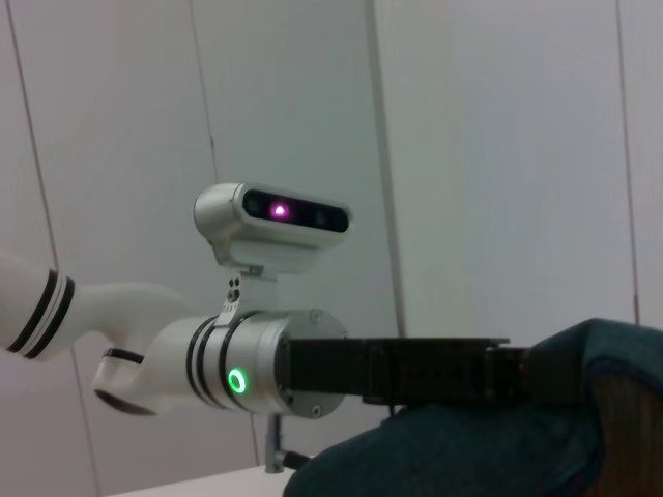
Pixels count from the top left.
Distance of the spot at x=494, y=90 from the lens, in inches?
Approximately 30.2 inches.

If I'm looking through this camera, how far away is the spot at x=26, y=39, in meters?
1.145 meters, roughly.

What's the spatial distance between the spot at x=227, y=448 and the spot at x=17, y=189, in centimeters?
That's roughly 67.5 centimeters.

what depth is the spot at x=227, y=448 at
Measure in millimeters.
Estimated at 1360 millimeters.

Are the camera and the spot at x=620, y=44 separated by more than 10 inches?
yes

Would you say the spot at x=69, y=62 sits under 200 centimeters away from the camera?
yes

